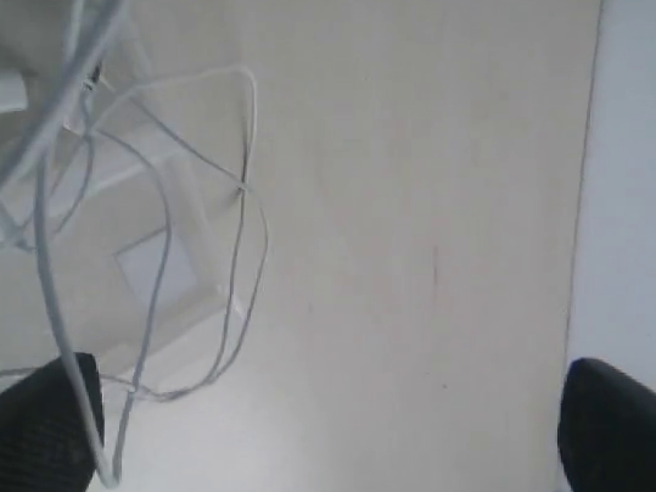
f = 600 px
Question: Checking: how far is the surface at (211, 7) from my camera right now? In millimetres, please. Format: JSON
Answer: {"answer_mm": 210}

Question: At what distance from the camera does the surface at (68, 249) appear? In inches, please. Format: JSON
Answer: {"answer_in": 8.5}

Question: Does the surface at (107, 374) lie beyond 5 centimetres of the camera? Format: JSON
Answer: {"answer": true}

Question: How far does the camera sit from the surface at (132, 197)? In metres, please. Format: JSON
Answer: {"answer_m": 0.223}

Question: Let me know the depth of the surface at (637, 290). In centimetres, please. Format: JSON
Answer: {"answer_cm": 44.1}

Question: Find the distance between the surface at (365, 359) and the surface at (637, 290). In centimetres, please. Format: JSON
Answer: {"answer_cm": 21.8}

